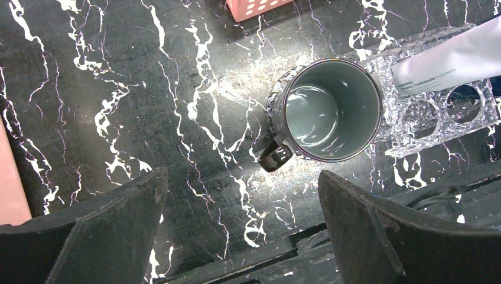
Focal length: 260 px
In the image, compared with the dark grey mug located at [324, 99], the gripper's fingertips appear lower.
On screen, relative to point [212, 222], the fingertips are higher.
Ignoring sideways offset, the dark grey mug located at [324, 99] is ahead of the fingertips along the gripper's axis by 0.150 metres.
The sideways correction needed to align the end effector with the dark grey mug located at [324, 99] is 0.095 metres right.
